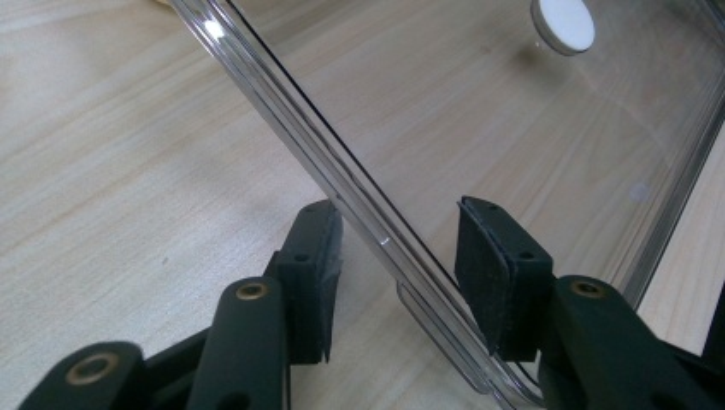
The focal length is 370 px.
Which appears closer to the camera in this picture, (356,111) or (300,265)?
(300,265)

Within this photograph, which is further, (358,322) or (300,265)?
(358,322)

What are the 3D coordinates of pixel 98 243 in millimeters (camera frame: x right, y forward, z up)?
(-81, 113, -12)

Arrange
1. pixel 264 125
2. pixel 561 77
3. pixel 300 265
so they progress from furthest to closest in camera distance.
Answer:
pixel 561 77, pixel 264 125, pixel 300 265

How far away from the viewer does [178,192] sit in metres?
0.125

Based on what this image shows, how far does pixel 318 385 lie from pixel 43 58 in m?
0.149

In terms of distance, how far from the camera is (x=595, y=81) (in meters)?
0.205

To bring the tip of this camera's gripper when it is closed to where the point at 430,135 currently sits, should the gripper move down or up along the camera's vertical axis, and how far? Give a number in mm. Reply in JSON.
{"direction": "up", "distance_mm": 38}

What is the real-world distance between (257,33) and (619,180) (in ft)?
0.596

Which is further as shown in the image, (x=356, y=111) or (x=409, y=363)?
(x=356, y=111)

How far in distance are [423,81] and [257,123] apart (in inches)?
3.16

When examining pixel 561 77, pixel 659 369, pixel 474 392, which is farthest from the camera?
pixel 561 77

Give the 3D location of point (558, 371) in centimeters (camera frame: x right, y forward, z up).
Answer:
(3.6, 6.7, -3.0)

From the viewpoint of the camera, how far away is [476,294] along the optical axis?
85 mm

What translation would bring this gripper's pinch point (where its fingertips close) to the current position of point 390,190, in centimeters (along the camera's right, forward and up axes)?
(0.1, 2.9, 1.3)

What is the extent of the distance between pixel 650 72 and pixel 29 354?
12.36 inches

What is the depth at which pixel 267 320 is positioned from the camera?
0.061m

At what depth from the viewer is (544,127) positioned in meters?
0.180

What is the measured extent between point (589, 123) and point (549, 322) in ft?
0.514

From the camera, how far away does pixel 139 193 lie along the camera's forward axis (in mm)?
122

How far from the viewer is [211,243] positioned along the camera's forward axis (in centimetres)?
12.1

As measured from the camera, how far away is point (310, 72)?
0.159 m

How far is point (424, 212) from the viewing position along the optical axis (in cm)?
14.4

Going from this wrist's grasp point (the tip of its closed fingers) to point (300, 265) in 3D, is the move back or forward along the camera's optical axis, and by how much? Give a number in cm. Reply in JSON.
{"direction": "back", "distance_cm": 4.3}

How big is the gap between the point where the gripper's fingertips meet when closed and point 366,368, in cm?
4.5

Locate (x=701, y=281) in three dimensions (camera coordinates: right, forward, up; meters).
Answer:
(0.150, 0.163, -0.033)

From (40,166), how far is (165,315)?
6.4 cm
